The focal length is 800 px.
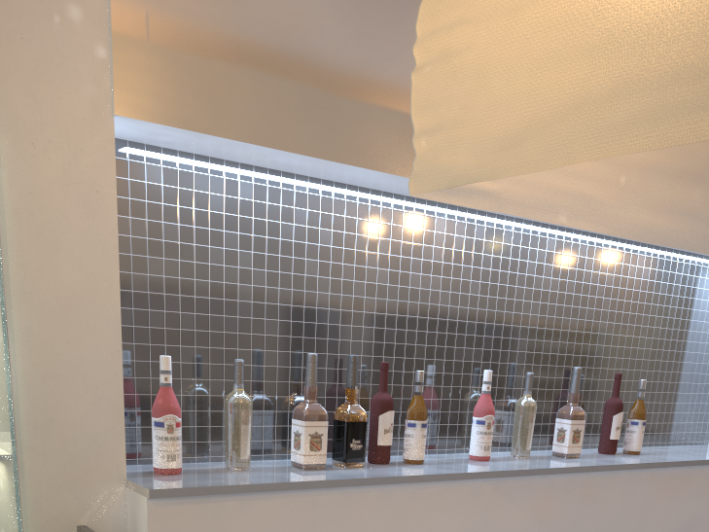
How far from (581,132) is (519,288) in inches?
49.1

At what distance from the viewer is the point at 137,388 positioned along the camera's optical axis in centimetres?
132

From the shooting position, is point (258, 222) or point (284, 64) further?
point (258, 222)

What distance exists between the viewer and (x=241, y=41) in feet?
4.33

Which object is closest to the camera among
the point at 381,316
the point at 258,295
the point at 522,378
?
the point at 258,295

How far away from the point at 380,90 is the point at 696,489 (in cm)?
115

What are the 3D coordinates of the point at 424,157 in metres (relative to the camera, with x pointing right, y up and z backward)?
(0.06, 0.08, -0.73)

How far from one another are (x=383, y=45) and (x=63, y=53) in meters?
0.49

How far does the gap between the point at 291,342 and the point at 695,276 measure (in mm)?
1186

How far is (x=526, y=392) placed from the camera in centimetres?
170

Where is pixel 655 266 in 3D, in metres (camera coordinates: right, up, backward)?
(0.72, 0.00, -2.07)

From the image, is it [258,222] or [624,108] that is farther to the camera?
[258,222]

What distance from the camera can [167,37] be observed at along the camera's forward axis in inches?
49.6

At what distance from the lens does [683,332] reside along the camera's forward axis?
84.4 inches

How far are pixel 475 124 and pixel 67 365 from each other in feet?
2.31

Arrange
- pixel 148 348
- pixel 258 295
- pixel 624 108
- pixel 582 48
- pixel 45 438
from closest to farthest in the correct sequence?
pixel 624 108, pixel 582 48, pixel 45 438, pixel 148 348, pixel 258 295

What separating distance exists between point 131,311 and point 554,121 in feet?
2.88

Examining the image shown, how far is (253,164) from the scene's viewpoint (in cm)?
146

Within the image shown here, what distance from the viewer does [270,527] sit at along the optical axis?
1.21 m

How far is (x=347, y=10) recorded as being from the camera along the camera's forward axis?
142cm

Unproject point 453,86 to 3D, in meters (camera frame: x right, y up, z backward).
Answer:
(0.07, 0.12, -0.70)

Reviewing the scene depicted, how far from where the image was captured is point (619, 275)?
1.99 m

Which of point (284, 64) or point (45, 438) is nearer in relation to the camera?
point (45, 438)
